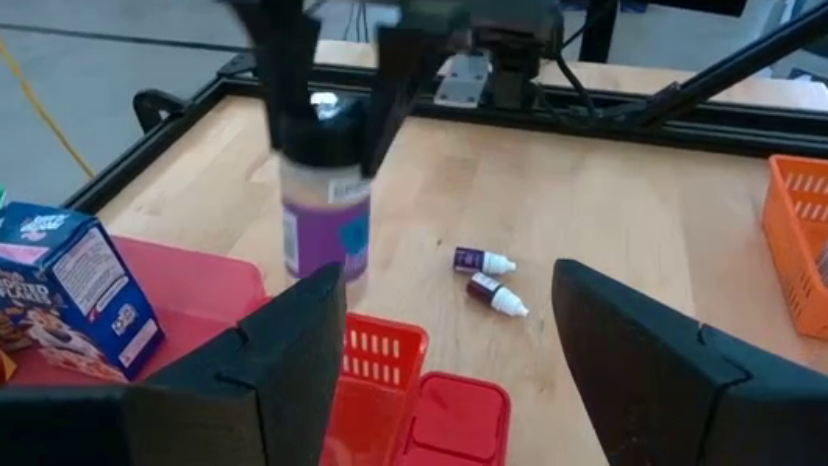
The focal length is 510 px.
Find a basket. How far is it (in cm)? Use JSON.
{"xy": [817, 191], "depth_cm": 41.8}
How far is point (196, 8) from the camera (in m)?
3.296
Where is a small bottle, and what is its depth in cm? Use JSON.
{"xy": [486, 288], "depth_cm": 37.9}
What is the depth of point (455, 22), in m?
0.206
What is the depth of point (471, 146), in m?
0.545
